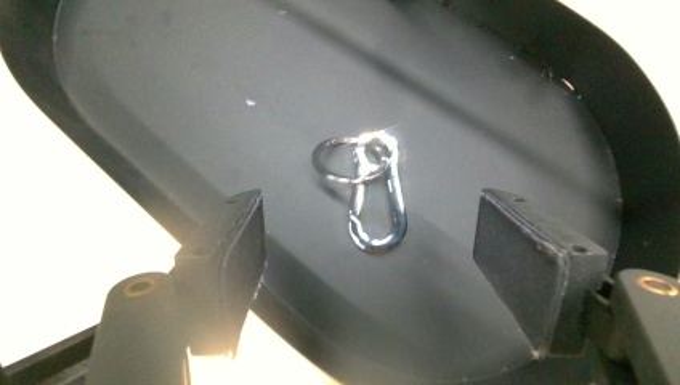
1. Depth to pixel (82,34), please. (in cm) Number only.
17.3
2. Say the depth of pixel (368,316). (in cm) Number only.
13.9
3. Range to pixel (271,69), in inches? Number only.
6.3
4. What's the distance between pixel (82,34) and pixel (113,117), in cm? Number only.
4.9
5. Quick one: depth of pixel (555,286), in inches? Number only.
2.7
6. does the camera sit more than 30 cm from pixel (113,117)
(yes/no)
no
